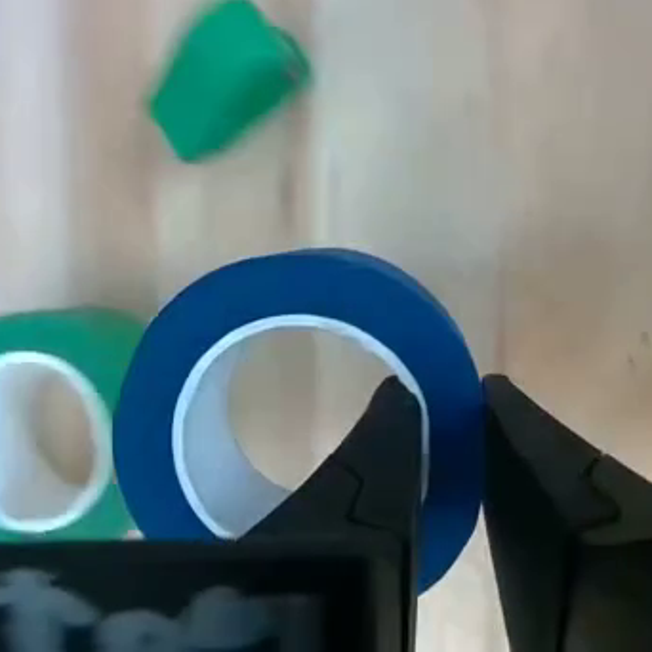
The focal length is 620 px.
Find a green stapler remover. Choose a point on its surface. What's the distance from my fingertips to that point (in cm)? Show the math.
Where the fingertips would meet: at (460, 416), depth ≈ 10.9 cm
Green stapler remover: at (229, 77), depth ≈ 13.5 cm
Forward = object depth − fingertip depth = 13.5 − 10.9 = 2.6 cm
Right of the fingertips ≈ -4.8 cm
Down from the fingertips ≈ -7.0 cm
Straight-line distance = √(forward² + right² + down²) = √(2.6² + (-4.8)² + (-7.0)²) = 8.9 cm
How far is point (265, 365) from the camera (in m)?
0.159
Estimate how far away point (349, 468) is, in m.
0.071
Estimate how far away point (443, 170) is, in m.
0.149
